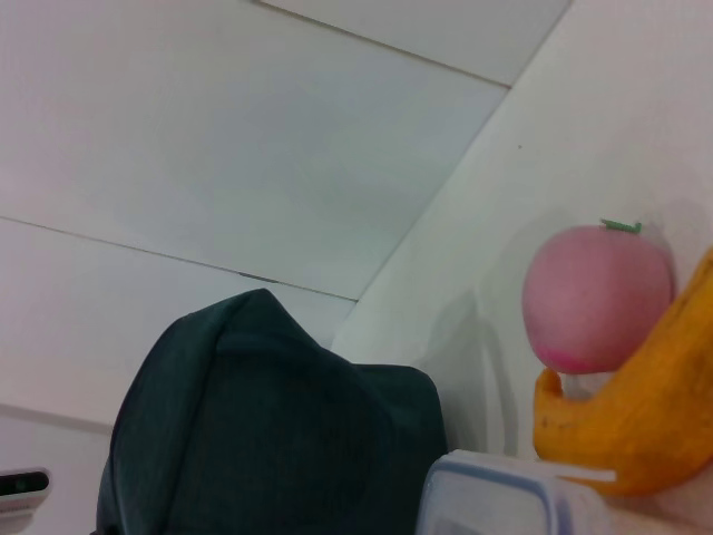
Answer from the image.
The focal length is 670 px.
Quick sanity check: the spot at pixel 640,49 more than 56 cm out from the camera? Write 1 for yes and 0 for no.
0
From the bag near 267,424, how far is the spot at pixel 354,411? Give it in centimeters. Number only.
4.9
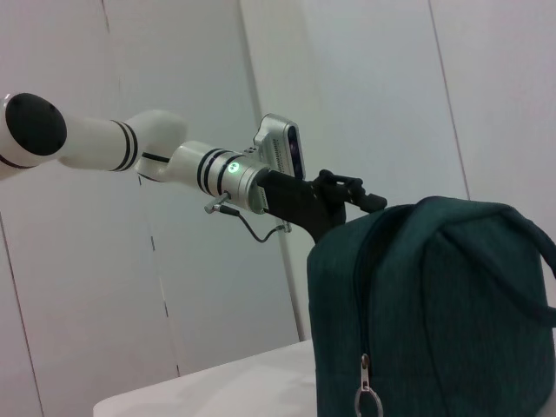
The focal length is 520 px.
Quick sanity check: the spot at pixel 193,211 more than 300 cm out from the camera? Write 1 for yes and 0 for no.
0
From the bag near 433,313, how far is the spot at pixel 43,326? Give it in centimeters. Number only.
127.8
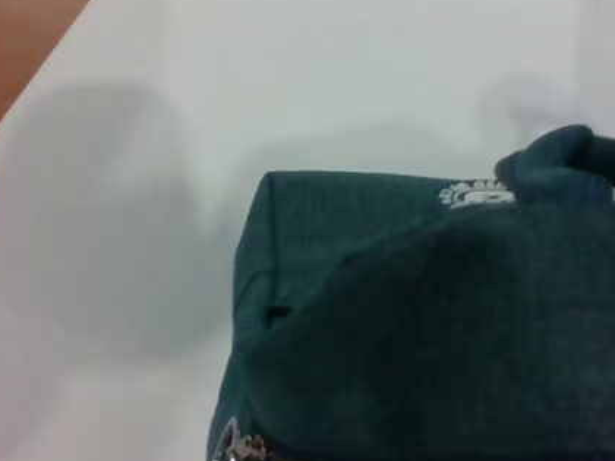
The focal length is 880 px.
Quick sanity check: the spot at pixel 65,56 more than 20 cm out from the camera? Write 1 for yes and 0 for no.
1
From the spot at pixel 119,198, how far is the spot at pixel 65,56? Give it in centimeters. Number only.
8.2
